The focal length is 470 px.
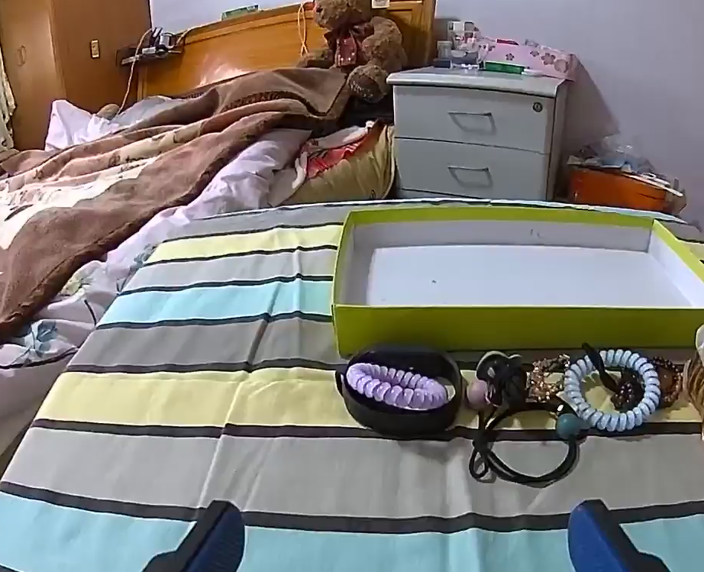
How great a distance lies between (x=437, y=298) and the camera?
1.051 ft

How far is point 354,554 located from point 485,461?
0.246 ft

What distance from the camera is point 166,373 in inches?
11.00

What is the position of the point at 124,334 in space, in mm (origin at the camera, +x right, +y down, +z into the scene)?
(-172, 30, 324)

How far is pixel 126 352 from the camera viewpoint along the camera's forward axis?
30.4cm

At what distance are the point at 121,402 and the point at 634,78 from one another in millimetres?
1525

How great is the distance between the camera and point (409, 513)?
0.18 metres

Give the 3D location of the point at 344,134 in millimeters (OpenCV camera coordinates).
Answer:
(-25, -390, 1165)

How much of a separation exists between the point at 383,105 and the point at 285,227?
88.4 centimetres

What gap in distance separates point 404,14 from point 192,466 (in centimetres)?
150.9

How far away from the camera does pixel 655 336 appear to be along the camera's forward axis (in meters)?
0.26

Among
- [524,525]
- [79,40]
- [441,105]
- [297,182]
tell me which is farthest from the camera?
[79,40]

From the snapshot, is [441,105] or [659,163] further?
[659,163]

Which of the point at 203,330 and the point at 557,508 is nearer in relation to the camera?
the point at 557,508

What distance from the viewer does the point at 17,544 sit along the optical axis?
6.72 inches

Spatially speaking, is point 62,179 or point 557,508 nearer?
point 557,508

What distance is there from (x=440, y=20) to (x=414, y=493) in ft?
5.10

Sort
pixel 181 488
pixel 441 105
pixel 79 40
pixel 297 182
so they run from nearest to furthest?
pixel 181 488, pixel 297 182, pixel 441 105, pixel 79 40

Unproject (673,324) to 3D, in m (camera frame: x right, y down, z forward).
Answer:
(0.204, 0.016, 0.249)

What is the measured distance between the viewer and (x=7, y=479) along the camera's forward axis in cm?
20.9

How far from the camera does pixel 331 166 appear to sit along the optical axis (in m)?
1.05

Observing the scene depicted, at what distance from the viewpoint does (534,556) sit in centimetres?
15.5

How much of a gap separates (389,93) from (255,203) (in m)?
0.58
